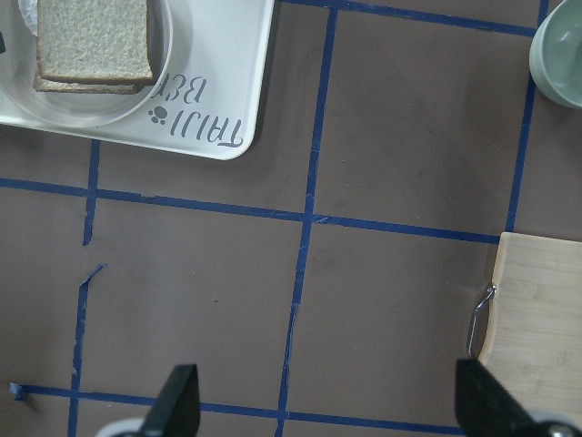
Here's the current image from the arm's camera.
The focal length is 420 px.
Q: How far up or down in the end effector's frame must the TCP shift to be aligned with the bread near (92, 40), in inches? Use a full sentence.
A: The TCP, moving up or down in gripper coordinates to center on the bread near (92, 40), needs to go 8.3 inches up.
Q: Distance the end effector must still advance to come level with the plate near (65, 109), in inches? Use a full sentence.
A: The approach depth from the fingertips to the plate near (65, 109) is about 12.5 inches.
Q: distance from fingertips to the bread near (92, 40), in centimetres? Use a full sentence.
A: Right now, the bread near (92, 40) is 40.8 centimetres from the gripper tips.
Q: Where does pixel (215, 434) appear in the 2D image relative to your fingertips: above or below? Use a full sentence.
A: In the 2D image, pixel (215, 434) is below the fingertips.
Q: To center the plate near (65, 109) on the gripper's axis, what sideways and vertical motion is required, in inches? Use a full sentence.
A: To line the gripper up with the plate near (65, 109) in its own frame, it should move 10.4 inches to the left and 5.9 inches up.
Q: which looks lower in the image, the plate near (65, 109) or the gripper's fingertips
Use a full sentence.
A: The gripper's fingertips are lower in the image.
